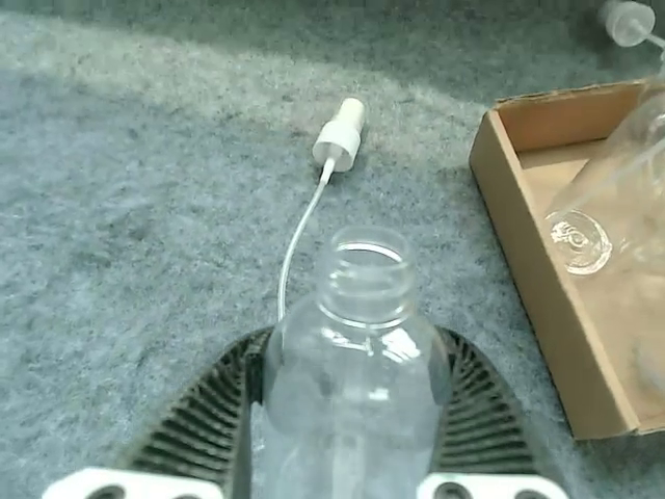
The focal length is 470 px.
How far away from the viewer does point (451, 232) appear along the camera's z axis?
247 millimetres

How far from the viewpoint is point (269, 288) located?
23.0 centimetres

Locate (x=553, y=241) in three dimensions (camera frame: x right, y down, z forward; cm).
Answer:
(9.0, -0.4, 20.2)

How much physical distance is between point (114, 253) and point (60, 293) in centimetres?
3.0

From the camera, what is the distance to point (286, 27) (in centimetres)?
30.9

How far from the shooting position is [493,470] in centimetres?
8.0

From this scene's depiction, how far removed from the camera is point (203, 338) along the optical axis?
8.64 inches

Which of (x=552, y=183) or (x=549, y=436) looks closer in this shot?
(x=549, y=436)

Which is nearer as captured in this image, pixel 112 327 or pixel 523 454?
pixel 523 454

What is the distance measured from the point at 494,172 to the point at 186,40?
0.690ft

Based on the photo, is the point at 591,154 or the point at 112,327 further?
the point at 591,154

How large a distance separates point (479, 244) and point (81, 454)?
0.679 feet

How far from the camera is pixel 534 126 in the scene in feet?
0.822

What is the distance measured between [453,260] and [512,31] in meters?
0.176

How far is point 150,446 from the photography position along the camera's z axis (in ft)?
0.265

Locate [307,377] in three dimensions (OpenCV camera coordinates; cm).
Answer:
(-0.9, 3.2, 11.6)

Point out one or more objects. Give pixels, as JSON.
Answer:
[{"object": "clear bottle", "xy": [364, 282]}]

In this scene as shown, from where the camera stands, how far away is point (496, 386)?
0.100 meters
